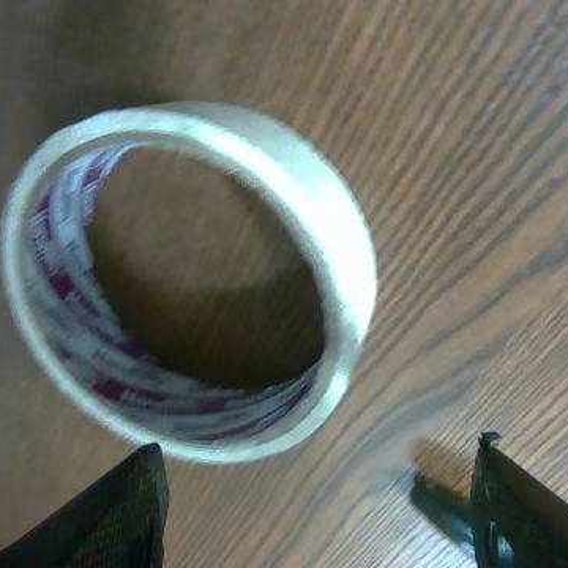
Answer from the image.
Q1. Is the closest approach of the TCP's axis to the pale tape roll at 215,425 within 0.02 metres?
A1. No

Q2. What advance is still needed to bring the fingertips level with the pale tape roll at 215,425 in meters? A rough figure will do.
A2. 0.04 metres forward.

